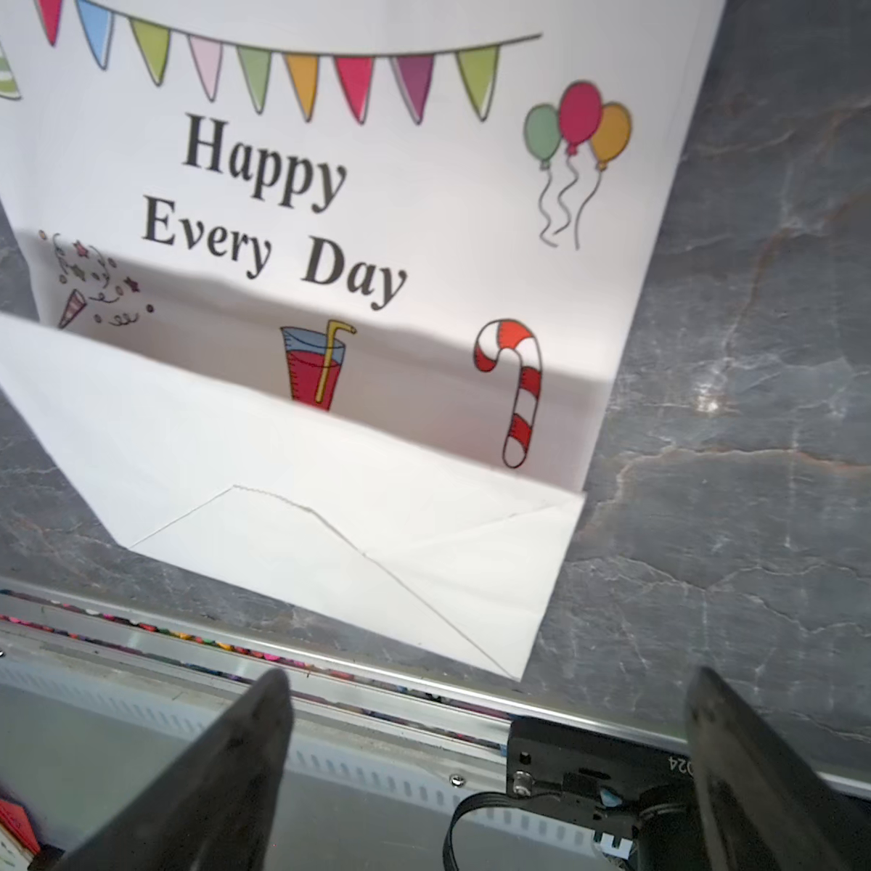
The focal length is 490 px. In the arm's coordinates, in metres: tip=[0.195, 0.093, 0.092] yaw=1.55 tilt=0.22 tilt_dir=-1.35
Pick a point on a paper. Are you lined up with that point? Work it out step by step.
Paper: pixel (332, 204)
Spot straight below the gripper: (538, 456)
Error right in the picture ≈ -0.064 m
Error up in the picture ≈ 0.073 m
Picture right, in the arm's axes = (cos(yaw), sin(yaw)) = (cos(1.55), sin(1.55)) = (0.021, 1.000)
Picture up, in the arm's axes = (-sin(yaw), cos(yaw)) = (-1.000, 0.021)
Move = error right × picture right + error up × picture up = -0.064 × (0.021, 1.000) + 0.073 × (-1.000, 0.021) = (-0.074, -0.062) m
Target = tip + move = (0.195, 0.093) + (-0.074, -0.062) = (0.121, 0.031) m
Distance to move = √((-0.074)² + (-0.062)²) = 0.097 m
Lined up (within 0.02 m)? 0.097 ≥ 0.02, so no
